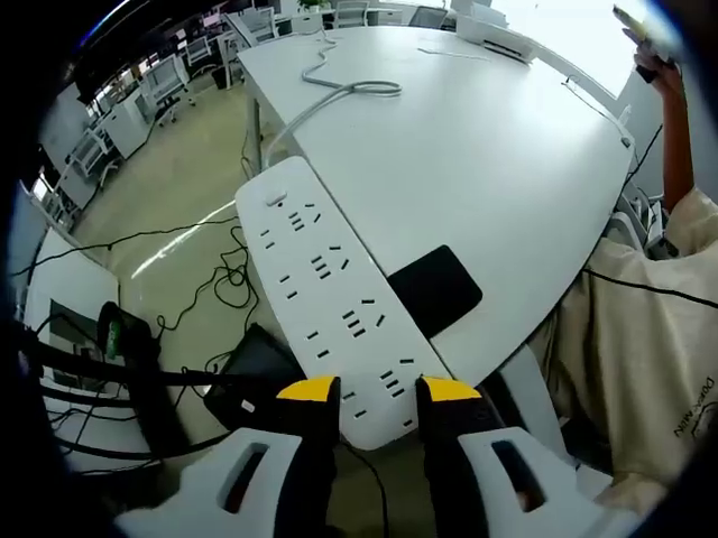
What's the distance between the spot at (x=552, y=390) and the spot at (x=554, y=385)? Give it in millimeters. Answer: approx 8 millimeters
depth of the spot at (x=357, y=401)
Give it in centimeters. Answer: Close to 12 centimeters.
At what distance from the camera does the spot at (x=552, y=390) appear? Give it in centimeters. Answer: Maybe 22 centimeters.
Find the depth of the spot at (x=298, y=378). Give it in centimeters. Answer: Its depth is about 74 centimeters.
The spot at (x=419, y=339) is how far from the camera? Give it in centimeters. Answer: 13 centimeters or so.
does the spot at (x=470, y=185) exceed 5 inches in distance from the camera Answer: Yes
